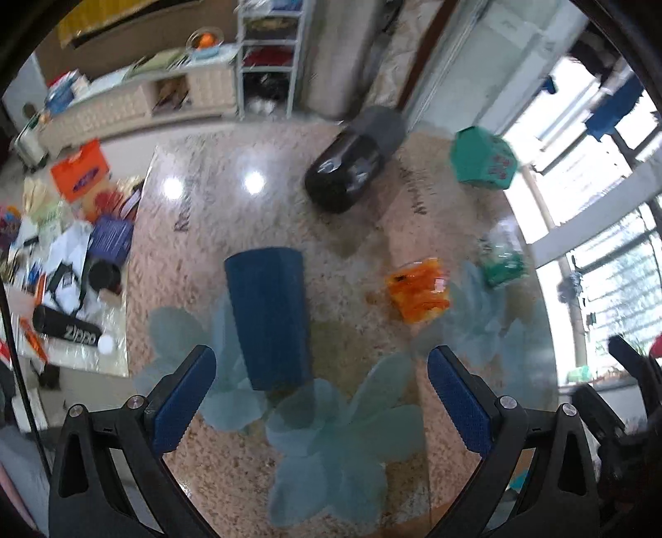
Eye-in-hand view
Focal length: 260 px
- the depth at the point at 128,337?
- The point at 128,337 appears at a camera distance of 0.223 m.
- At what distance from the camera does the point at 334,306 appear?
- The distance from the camera to the point at 334,306 is 0.281 m.
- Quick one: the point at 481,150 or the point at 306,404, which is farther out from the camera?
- Given the point at 306,404 and the point at 481,150, the farther one from the lens is the point at 481,150.
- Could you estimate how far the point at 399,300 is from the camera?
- The point at 399,300 appears at a camera distance of 0.258 m.
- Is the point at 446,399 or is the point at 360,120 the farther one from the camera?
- Depth comparison of the point at 446,399 and the point at 360,120: the farther is the point at 360,120.
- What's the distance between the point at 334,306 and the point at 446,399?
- A straight line from the point at 334,306 to the point at 446,399 would be 0.196 m long.
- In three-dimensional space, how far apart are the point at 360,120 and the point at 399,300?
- Taking depth into account, the point at 360,120 and the point at 399,300 are 0.253 m apart.
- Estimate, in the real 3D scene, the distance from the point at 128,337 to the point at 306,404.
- The real-world distance between the point at 128,337 and the point at 306,404 is approximately 0.220 m.
